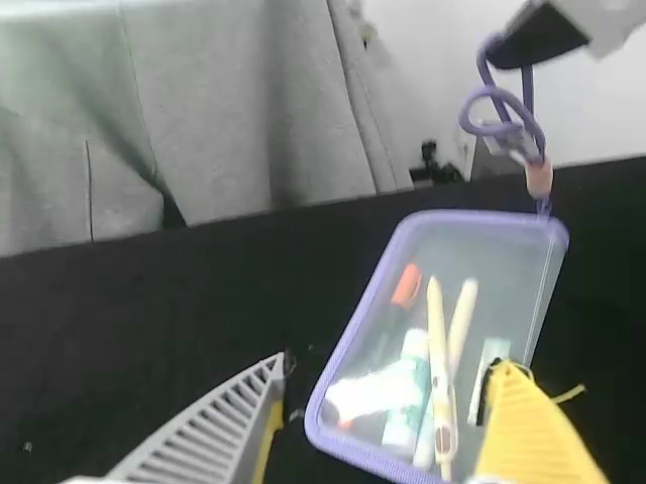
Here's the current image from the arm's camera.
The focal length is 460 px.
camera depth of point [417, 290] ... 382 mm
line length point [623, 331] to the stationery located at [429, 374] ... 143 mm
point [485, 241] compared to the stationery located at [429, 374], nearer ... the stationery located at [429, 374]
point [311, 406] distance from lens ... 315 mm
camera-to-point [623, 331] distance ... 328 mm
camera depth of point [465, 411] ... 298 mm
